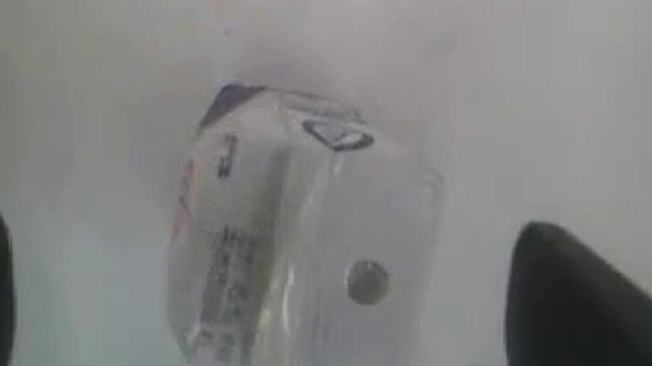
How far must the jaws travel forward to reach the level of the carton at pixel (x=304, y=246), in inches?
1.1
